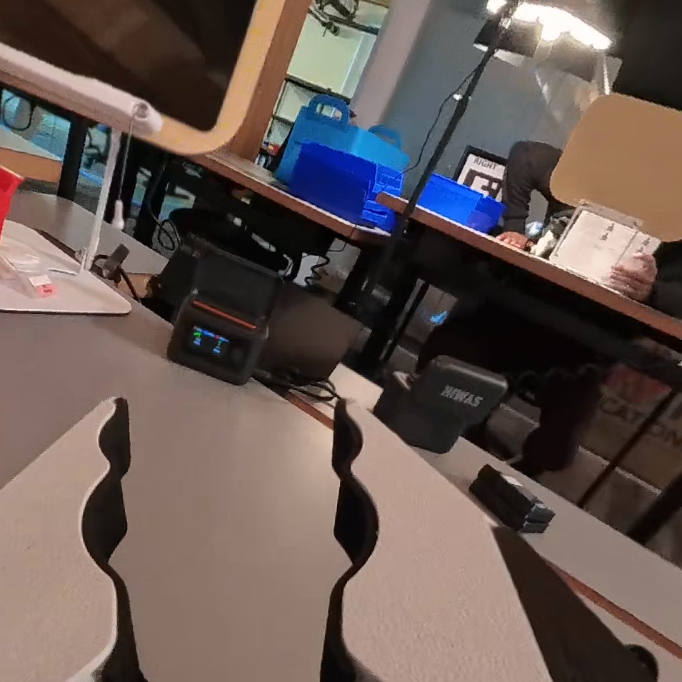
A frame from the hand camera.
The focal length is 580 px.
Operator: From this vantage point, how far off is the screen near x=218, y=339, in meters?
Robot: ~0.476 m
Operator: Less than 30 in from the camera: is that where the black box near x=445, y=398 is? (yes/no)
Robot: yes
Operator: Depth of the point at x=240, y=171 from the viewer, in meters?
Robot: ~2.054 m
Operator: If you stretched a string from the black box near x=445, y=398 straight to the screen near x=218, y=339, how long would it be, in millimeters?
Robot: ~198 mm
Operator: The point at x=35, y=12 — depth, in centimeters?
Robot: ~46.3 cm
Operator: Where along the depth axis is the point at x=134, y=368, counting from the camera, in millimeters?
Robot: ~434 mm
